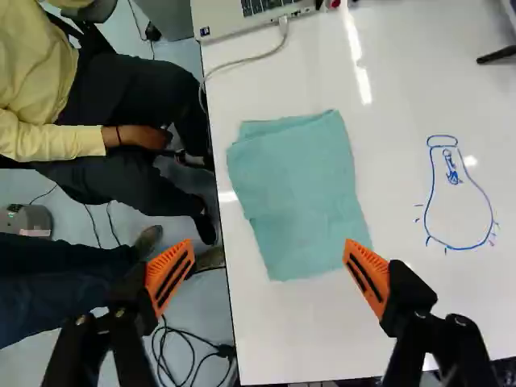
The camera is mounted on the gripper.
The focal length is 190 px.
If the aim is to nudge the laptop so it ends up nearer the blue light-bulb drawing, should the gripper contact the laptop on its right or left side from the camera's perspective?
left
For a person standing opposite the camera and facing it, which side of the laptop is the blue light-bulb drawing on from their point of view, right or left?
left
Which is safer from a crop that removes the bottom part of the photo, the laptop or the blue light-bulb drawing?
the laptop
